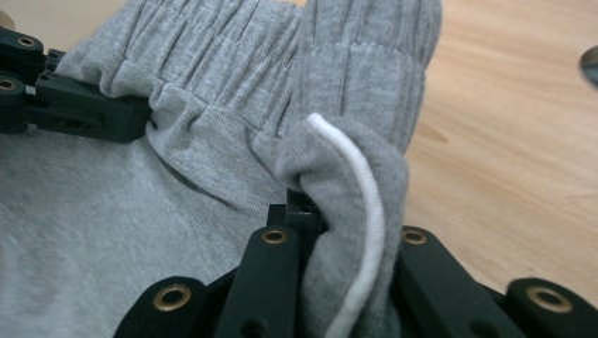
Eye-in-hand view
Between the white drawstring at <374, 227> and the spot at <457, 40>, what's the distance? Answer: 8.0 inches
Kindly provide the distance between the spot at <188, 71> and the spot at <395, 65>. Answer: 2.8 inches
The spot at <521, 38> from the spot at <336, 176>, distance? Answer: 8.5 inches
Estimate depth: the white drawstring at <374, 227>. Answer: 2.6 inches
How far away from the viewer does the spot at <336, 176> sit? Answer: 2.9 inches
